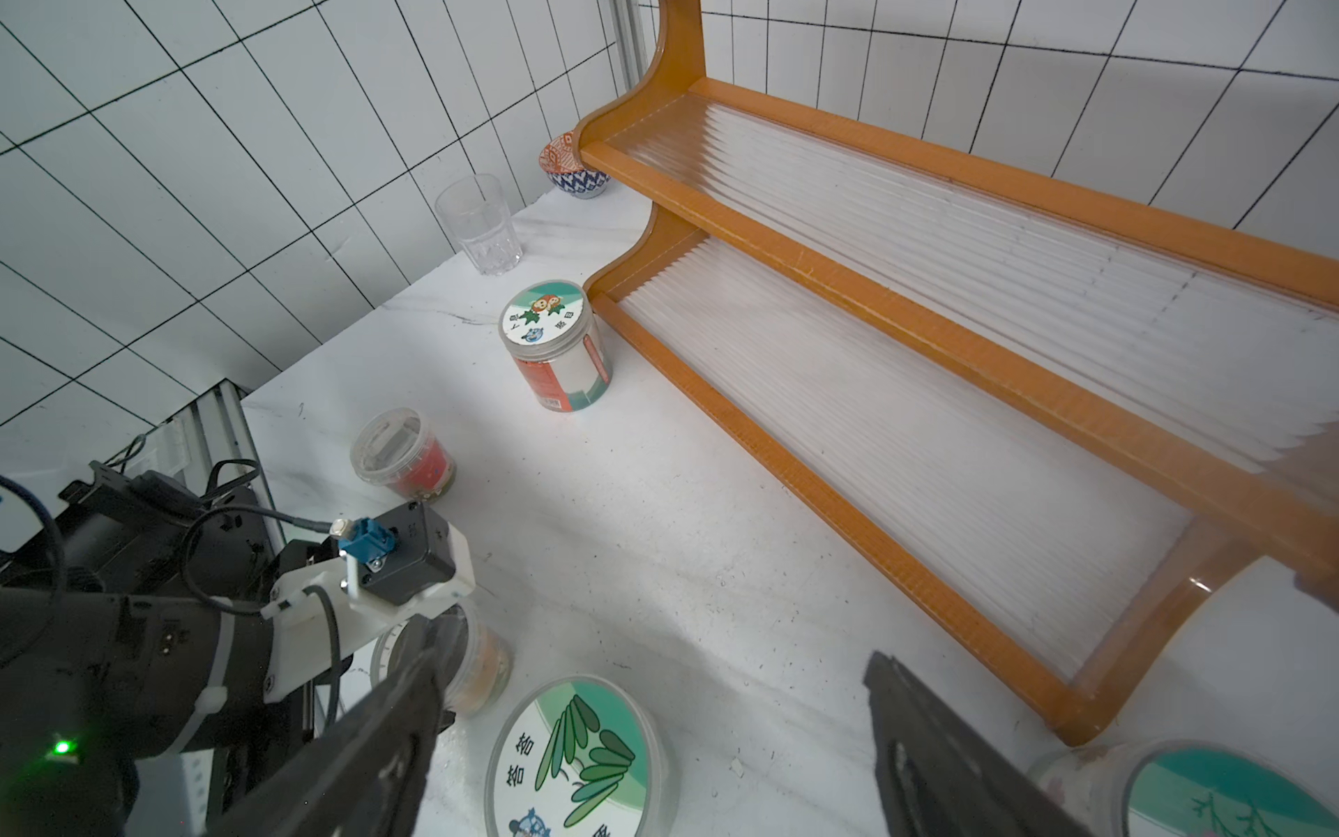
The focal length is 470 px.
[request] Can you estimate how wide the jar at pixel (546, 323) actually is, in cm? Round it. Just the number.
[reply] 8
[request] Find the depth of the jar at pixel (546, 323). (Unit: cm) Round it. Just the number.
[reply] 41
